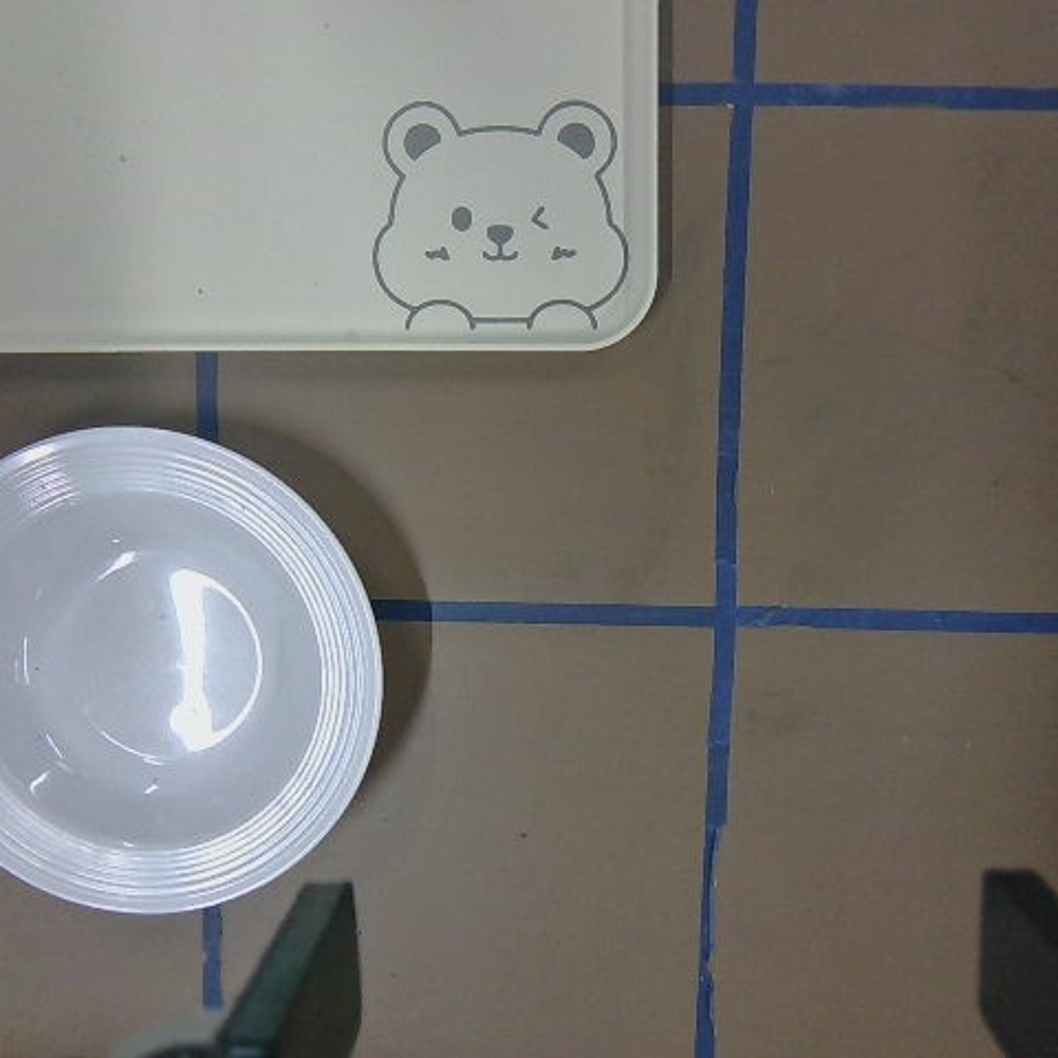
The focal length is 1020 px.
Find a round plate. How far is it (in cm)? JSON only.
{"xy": [137, 651], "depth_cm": 48.5}
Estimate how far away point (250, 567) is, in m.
0.47
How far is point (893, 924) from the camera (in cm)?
50.0
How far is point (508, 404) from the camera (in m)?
0.48
